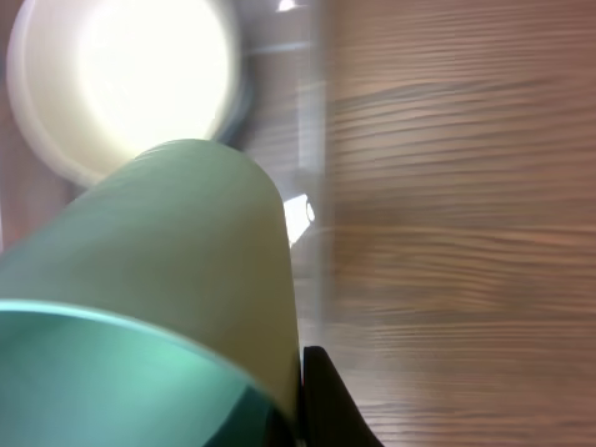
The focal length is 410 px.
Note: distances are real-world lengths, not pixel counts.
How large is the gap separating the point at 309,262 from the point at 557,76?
251mm

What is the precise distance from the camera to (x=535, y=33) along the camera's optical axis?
1.044ft

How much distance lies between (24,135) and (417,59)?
0.39 m

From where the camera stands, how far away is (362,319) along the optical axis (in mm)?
366

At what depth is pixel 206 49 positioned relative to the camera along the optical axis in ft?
1.07

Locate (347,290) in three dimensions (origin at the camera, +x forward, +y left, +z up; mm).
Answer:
(366, -45, -60)

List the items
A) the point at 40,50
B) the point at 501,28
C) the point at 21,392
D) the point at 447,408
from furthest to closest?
1. the point at 447,408
2. the point at 501,28
3. the point at 40,50
4. the point at 21,392

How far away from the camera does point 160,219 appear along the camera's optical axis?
0.09 metres

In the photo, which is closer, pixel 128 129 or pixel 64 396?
pixel 64 396

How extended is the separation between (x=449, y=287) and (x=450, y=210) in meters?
0.07

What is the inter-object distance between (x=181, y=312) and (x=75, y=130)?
0.31 meters

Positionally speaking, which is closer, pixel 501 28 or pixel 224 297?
pixel 224 297

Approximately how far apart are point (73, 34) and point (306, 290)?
287 mm

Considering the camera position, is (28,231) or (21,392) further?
(28,231)

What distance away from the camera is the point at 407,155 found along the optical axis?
0.34 metres

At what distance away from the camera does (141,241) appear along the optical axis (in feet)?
0.25

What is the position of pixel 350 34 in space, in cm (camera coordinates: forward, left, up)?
(34.4, -4.5, 16.1)

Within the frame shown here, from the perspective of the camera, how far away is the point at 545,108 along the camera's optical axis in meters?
0.32

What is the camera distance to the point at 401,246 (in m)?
0.35

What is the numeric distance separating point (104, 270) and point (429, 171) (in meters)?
0.32

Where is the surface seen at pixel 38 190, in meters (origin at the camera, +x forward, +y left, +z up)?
(0.416, 0.272, 0.035)

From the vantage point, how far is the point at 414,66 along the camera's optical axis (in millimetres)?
337

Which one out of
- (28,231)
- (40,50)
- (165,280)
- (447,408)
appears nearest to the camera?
(165,280)
